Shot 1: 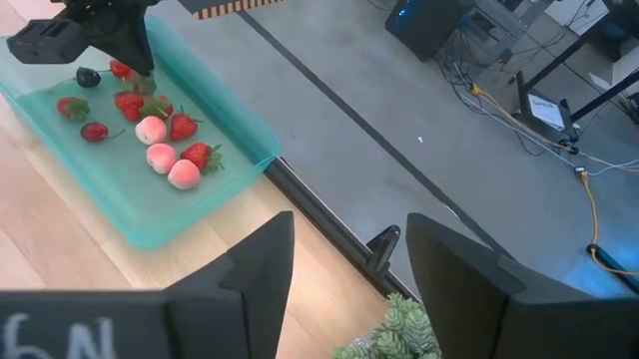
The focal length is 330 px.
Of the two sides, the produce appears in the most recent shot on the left.
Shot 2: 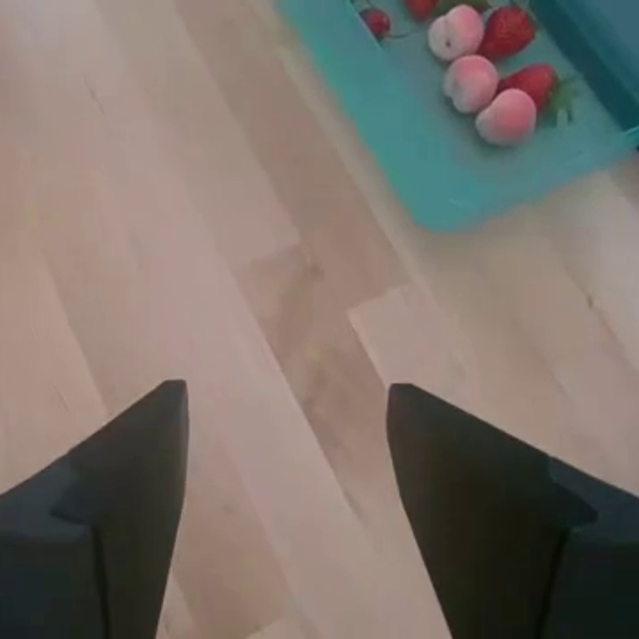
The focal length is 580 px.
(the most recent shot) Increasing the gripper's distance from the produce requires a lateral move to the left.
